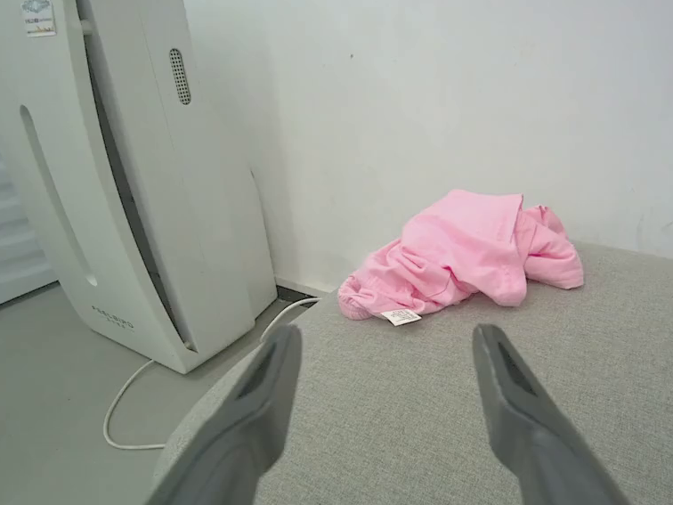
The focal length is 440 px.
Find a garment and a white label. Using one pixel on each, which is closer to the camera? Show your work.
Garment: at (478, 243), depth: about 40.7 cm
White label: at (35, 7), depth: about 58.7 cm
Comparison: 40.7 < 58.7
Closer to the camera: garment
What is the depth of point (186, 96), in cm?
74.3
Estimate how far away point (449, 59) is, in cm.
70.7
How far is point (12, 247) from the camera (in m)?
1.106
